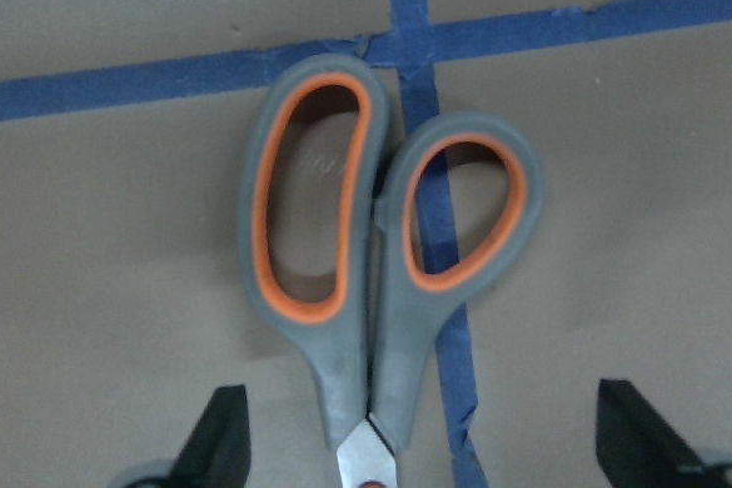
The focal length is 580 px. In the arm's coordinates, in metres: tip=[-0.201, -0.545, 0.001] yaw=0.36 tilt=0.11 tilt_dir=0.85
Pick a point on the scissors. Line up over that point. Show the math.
Scissors: at (368, 412)
Spot straight below the gripper: (418, 397)
Offset right in the image ≈ -0.013 m
Offset up in the image ≈ -0.005 m
Image right, in the arm's axes = (cos(yaw), sin(yaw)) = (cos(0.36), sin(0.36)) = (0.936, 0.352)
Image up, in the arm's axes = (-sin(yaw), cos(yaw)) = (-0.352, 0.936)
Move = offset right × image right + offset up × image up = -0.013 × (0.936, 0.352) + (-0.005) × (-0.352, 0.936) = (-0.010, -0.009) m
Goal = tip + move = (-0.201, -0.545) + (-0.010, -0.009) = (-0.211, -0.554) m
Distance to move = √((-0.010)² + (-0.009)²) = 0.013 m
Lined up before moving (within 0.02 m)? 0.013 < 0.02, so yes
